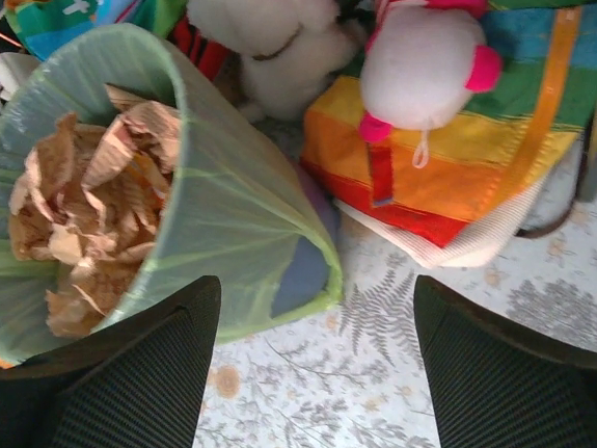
Suppose the image is cut in two down the middle and only the right piece is saved. Is the part of the rainbow-striped cloth at [514, 130] in the saved piece? yes
If the pink-and-white plush toy at [429, 57] were moved to the other side of the white plush toy at [276, 21], which way would it travel in the picture, right or left? left
Measured horizontally, which is nearer the right border of the photo: the white plush toy at [276, 21] or the pink-and-white plush toy at [429, 57]? the pink-and-white plush toy
In a left-to-right scan of the image, is the rainbow-striped cloth at [514, 130] met before or after the midpoint? after
